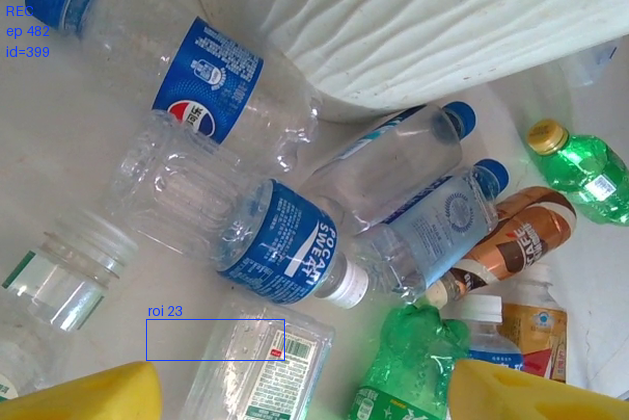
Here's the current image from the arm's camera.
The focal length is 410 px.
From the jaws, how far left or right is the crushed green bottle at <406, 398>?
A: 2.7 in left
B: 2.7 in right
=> B: 2.7 in right
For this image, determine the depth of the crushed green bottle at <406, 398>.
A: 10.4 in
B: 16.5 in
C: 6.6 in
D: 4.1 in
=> A: 10.4 in
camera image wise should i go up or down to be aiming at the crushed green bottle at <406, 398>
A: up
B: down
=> B: down
